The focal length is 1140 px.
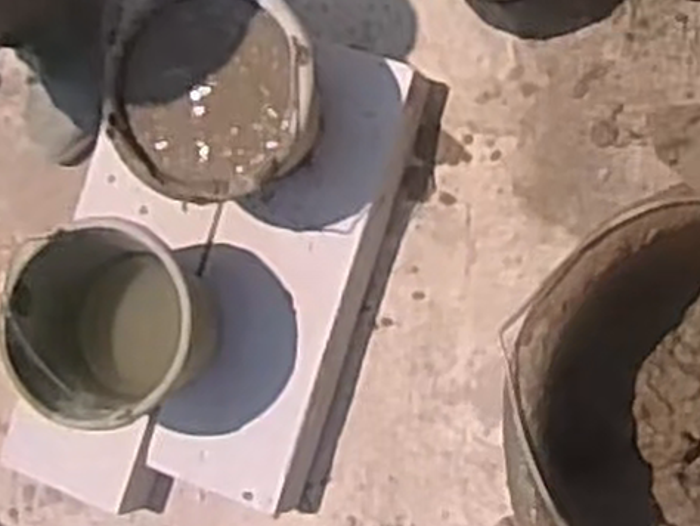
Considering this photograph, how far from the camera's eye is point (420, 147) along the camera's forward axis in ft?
4.85

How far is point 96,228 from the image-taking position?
1.39m

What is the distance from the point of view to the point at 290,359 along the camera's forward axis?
1452 millimetres

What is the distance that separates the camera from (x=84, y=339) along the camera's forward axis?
1.42 meters

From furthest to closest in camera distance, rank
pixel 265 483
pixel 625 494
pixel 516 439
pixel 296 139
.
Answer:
pixel 265 483
pixel 296 139
pixel 625 494
pixel 516 439

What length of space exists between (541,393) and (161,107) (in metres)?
0.90

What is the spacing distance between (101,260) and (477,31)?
0.54 meters

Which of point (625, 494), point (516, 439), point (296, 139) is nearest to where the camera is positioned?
point (516, 439)

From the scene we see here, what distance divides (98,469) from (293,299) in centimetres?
35.4

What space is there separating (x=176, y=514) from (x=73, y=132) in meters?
0.53

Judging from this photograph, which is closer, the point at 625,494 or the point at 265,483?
the point at 625,494

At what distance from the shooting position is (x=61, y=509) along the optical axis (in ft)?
5.37

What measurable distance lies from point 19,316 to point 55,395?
0.333ft

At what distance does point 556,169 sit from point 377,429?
40.4 cm

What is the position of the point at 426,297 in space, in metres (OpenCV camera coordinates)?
(0.097, 0.044, 1.464)

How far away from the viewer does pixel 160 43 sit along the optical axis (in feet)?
4.50

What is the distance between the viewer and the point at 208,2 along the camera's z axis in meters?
1.35

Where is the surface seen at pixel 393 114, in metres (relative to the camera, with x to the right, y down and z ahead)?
(0.056, -0.182, 1.448)

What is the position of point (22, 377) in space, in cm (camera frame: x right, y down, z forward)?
(-37.6, 13.6, 139.1)

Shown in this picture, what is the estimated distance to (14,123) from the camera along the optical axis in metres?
1.69

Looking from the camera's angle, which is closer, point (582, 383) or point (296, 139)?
point (582, 383)

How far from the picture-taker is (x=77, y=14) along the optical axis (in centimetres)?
157.6
